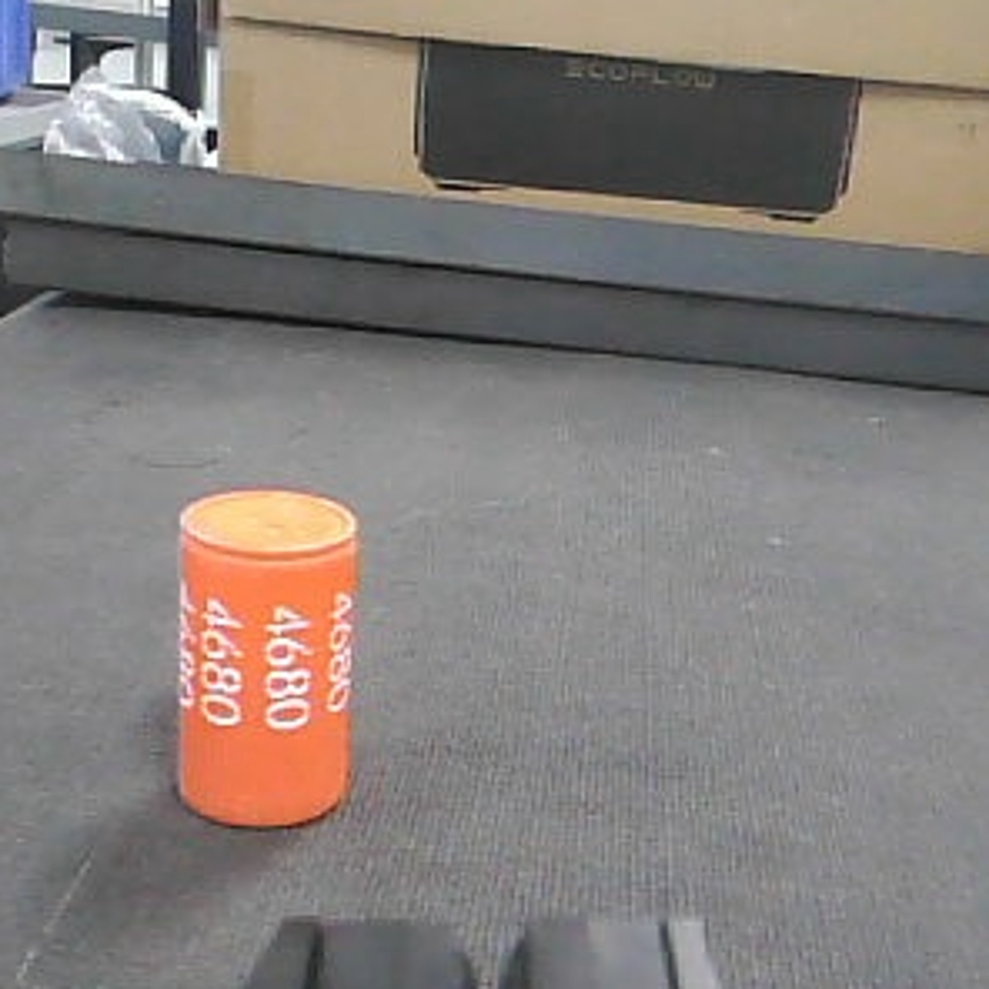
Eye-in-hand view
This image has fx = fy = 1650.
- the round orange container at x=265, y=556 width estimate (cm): 4.4
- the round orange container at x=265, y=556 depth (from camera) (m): 0.413
